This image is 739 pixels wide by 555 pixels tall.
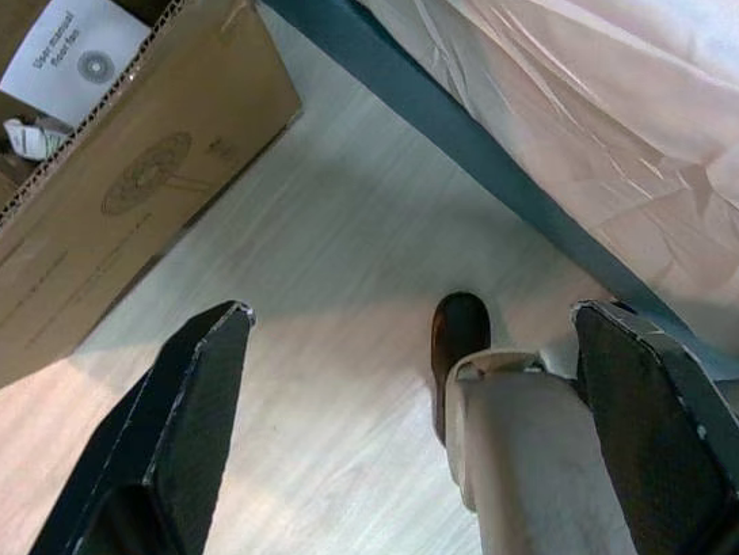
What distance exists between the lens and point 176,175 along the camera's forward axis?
417 mm

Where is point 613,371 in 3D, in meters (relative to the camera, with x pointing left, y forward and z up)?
(-0.042, 0.095, -0.016)

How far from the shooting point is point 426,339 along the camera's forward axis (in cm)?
64.5

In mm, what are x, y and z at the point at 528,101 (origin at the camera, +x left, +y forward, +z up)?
(-97, 332, 108)

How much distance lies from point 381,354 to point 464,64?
37.0 cm

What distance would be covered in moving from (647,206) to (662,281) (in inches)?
3.47

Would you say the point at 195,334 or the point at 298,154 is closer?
the point at 195,334

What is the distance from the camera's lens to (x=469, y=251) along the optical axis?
25.10 inches

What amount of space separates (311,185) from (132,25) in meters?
0.24

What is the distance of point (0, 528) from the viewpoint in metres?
0.67

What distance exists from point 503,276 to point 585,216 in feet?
0.81

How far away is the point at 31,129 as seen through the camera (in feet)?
1.62

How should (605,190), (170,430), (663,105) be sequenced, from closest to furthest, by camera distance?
(170,430), (663,105), (605,190)

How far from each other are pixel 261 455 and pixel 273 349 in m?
0.13

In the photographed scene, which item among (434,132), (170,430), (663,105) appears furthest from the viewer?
(434,132)

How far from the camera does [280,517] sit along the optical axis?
0.67 m

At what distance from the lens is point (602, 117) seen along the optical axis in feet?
0.94

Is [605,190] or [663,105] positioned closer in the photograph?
[663,105]

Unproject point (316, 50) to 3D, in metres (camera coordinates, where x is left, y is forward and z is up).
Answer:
(0.061, 0.623, 0.259)

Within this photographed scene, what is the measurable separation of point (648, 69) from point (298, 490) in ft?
1.93

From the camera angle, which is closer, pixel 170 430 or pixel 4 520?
pixel 170 430

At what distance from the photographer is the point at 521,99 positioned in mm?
336

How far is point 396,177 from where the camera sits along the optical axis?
634mm
